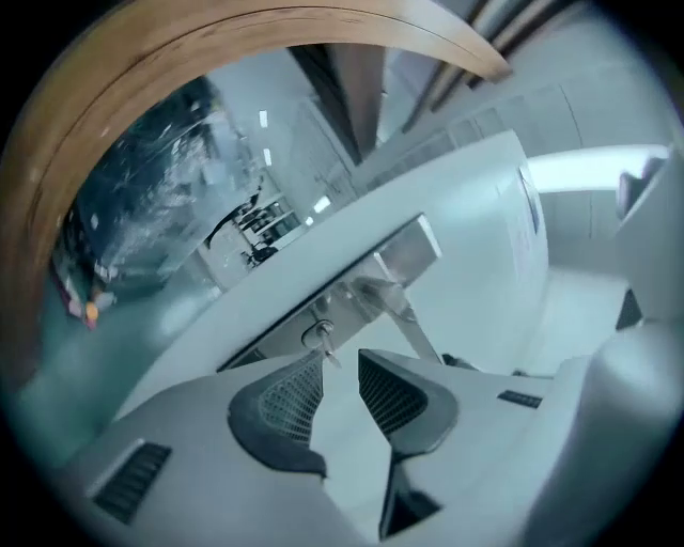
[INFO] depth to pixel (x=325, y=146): 77.5 in.
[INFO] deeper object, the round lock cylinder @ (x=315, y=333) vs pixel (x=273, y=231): Pixel (x=273, y=231).
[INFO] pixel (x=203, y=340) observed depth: 5.6 in.
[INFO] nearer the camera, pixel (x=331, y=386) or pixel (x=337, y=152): Pixel (x=331, y=386).
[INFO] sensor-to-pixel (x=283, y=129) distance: 81.8 in.
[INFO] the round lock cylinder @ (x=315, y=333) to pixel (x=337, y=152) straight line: 97.0 in.
